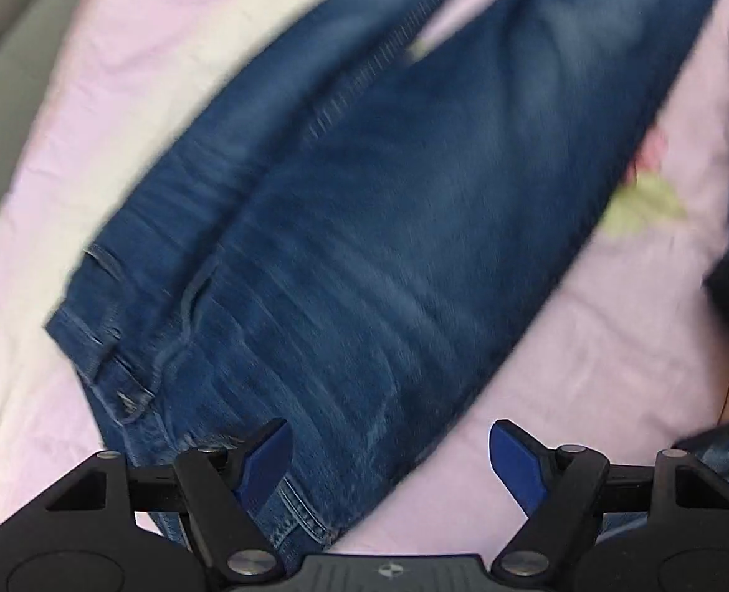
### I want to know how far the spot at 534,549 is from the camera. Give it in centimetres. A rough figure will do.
6 cm

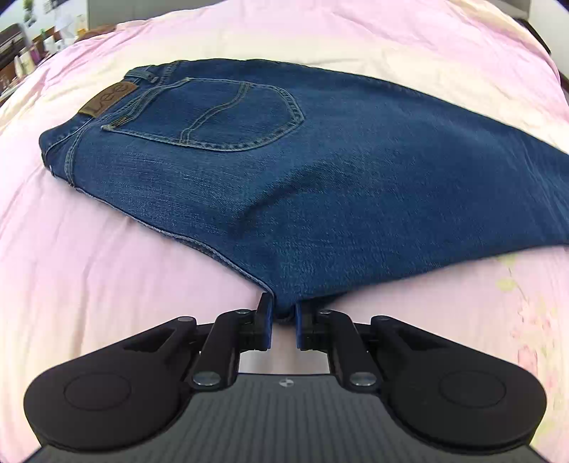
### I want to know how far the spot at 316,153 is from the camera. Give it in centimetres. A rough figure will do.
18 cm

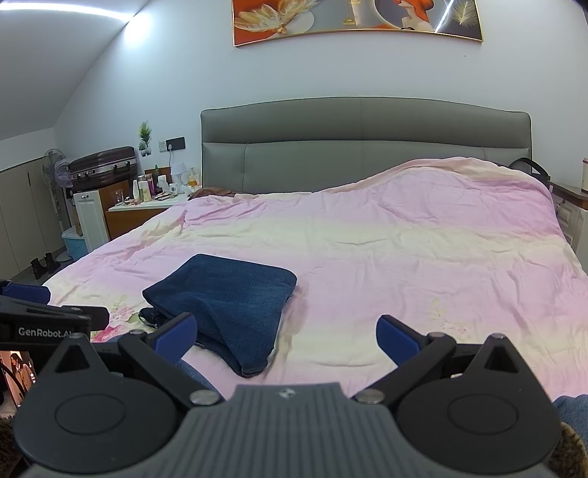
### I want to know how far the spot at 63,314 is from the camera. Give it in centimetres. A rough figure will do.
12 cm

